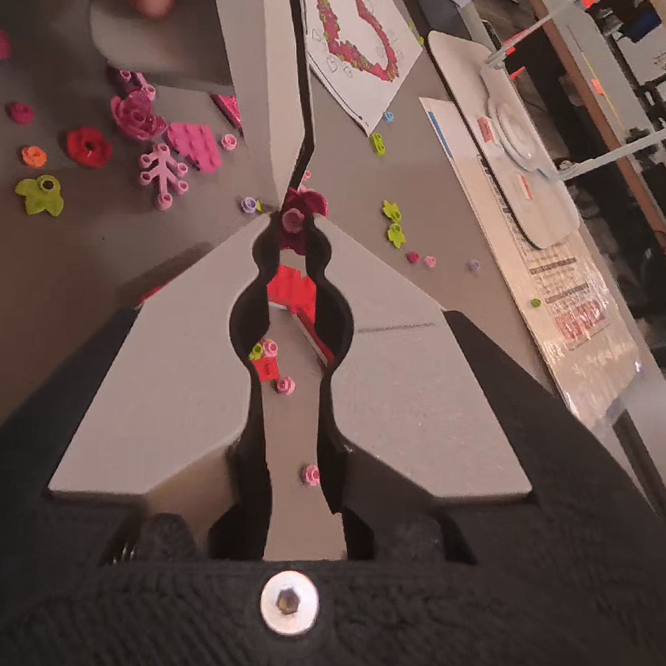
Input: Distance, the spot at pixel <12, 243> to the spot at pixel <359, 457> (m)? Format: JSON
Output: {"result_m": 0.138}
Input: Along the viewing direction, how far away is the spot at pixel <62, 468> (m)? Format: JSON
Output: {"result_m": 0.068}
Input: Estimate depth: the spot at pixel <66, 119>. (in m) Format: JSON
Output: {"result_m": 0.169}
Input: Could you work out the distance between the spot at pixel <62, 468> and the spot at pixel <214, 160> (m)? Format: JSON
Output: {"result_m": 0.173}
